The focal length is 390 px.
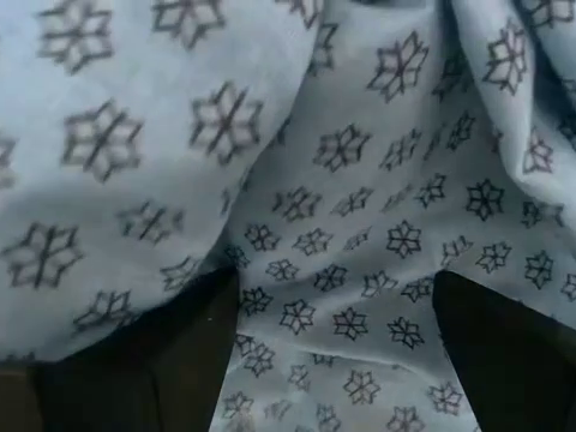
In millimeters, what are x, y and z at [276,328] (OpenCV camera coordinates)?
(-3, 30, 104)

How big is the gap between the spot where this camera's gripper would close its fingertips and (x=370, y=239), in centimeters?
1.9

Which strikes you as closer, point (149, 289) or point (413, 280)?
point (149, 289)

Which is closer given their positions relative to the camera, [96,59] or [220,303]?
[96,59]

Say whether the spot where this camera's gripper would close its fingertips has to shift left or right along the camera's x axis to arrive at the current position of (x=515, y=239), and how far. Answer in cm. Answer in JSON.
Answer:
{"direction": "right", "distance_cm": 4.6}

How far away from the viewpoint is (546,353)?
0.06m

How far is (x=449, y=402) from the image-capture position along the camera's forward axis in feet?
0.36

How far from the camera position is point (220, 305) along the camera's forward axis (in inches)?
3.44

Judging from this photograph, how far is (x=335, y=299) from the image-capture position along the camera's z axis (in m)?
0.10

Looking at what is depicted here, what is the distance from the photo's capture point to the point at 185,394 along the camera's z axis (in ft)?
0.23

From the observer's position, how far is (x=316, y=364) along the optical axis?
4.57 inches

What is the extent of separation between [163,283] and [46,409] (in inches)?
1.21

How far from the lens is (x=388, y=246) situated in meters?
0.10

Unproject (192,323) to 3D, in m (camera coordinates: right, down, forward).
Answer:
(-0.018, 0.020, 0.073)

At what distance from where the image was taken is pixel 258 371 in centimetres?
11.3

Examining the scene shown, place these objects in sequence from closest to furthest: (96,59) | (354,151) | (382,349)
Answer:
(96,59)
(354,151)
(382,349)

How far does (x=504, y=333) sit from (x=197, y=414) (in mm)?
63

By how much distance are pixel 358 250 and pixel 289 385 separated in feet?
0.16

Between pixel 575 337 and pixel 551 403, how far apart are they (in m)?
0.01

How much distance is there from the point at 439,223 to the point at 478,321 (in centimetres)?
2.6

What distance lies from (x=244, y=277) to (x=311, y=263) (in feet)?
0.06

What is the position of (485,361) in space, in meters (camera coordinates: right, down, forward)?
(0.042, 0.031, 0.081)

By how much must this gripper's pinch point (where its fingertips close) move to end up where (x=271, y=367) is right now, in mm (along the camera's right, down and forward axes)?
(-17, 24, 5)

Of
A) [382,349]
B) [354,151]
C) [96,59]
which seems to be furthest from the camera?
[382,349]

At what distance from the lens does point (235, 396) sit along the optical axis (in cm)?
11.4

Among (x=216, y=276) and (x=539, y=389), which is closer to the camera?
(x=539, y=389)
